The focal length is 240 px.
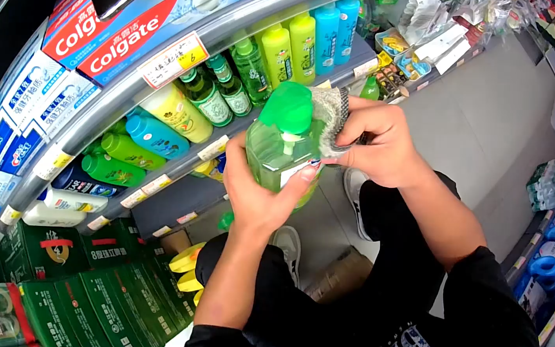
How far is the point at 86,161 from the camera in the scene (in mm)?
316

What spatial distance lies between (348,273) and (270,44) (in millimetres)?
611

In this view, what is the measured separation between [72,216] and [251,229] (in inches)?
17.75

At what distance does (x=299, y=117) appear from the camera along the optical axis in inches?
8.31

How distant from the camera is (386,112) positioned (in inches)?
8.34

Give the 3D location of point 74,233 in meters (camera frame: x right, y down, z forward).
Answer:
(-0.573, 0.181, 0.488)

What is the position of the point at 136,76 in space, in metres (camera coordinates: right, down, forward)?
(-0.150, -0.103, 0.209)

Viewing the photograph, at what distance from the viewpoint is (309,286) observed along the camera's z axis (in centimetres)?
77.1

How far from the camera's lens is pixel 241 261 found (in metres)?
0.303

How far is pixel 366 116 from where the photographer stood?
21.2 cm

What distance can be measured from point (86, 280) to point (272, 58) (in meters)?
0.621

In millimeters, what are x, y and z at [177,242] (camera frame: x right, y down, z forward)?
(-397, 283, 878)

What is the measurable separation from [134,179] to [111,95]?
295mm

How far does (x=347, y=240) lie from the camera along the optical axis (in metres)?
0.829

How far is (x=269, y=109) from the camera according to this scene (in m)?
0.189

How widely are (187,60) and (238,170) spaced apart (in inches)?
5.27

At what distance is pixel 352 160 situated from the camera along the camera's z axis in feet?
0.752
